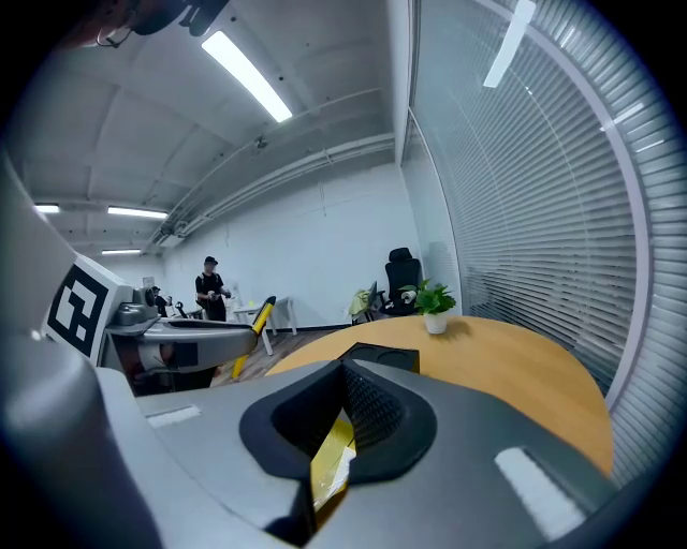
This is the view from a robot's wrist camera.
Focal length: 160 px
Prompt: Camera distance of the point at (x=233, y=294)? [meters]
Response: 3.25 m

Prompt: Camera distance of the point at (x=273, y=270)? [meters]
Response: 3.01 m

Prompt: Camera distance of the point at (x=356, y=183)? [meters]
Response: 2.49 m

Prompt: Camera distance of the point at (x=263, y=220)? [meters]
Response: 2.97 m

